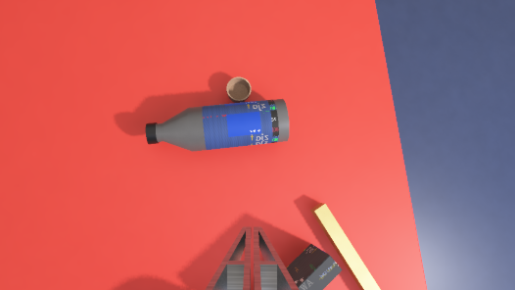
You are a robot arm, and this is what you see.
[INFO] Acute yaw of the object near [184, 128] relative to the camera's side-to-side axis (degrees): 7°
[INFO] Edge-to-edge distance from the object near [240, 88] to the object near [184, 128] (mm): 6 mm
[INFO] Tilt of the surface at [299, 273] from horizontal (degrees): 90°
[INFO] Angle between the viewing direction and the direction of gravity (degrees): 9°
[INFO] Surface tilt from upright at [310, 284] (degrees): 89°
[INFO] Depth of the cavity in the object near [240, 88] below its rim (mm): 21 mm
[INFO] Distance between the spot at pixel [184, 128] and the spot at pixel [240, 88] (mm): 121 mm
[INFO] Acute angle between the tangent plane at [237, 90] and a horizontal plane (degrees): 1°
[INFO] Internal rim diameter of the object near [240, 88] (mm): 33 mm
